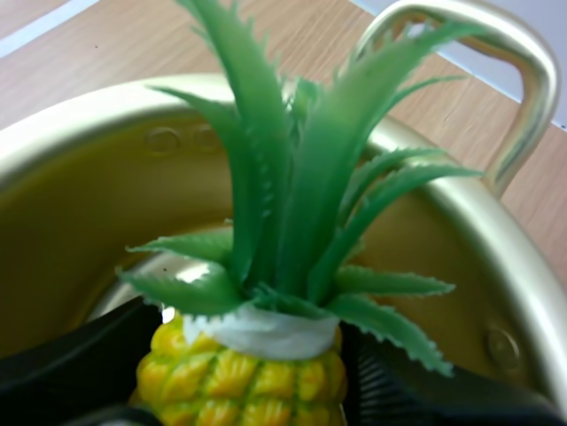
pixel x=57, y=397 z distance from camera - 6.9 cm
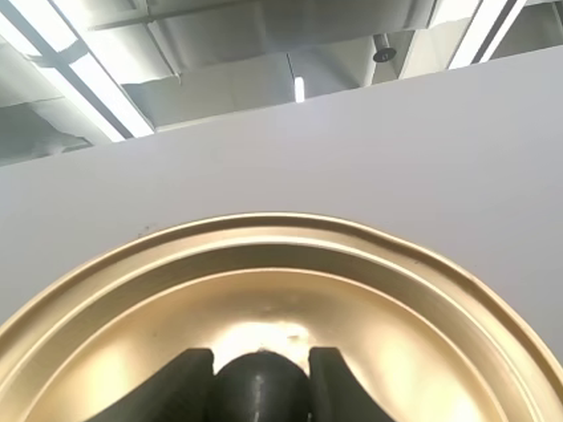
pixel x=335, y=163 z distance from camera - 40.8 cm
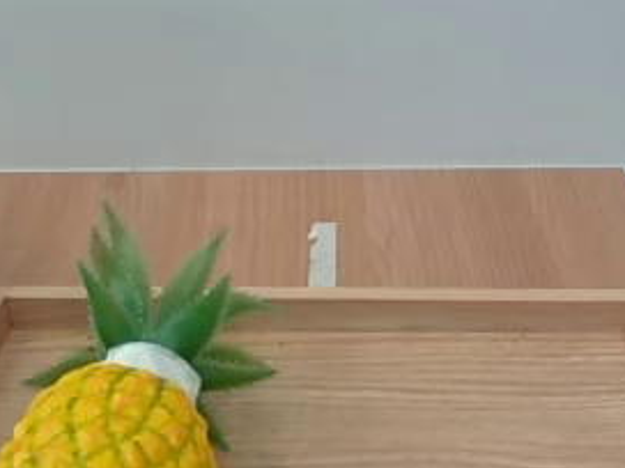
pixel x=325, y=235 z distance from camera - 42.3 cm
